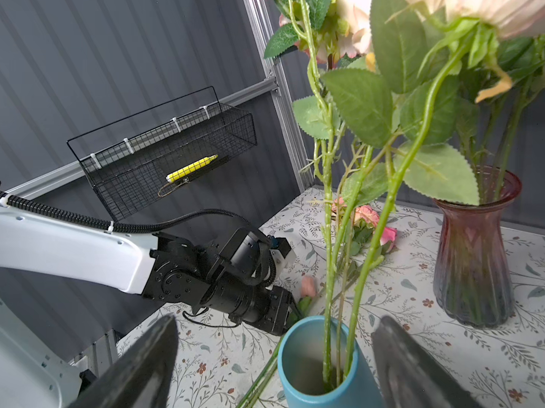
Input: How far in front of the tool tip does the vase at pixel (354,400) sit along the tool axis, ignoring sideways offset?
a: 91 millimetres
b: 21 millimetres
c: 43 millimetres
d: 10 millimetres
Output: c
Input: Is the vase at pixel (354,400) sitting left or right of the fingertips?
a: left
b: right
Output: b
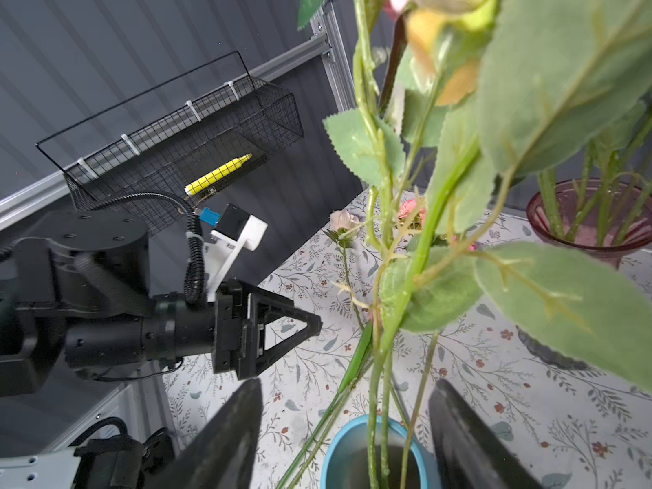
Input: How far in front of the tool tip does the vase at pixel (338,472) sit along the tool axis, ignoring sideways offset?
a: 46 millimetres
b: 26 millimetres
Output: a
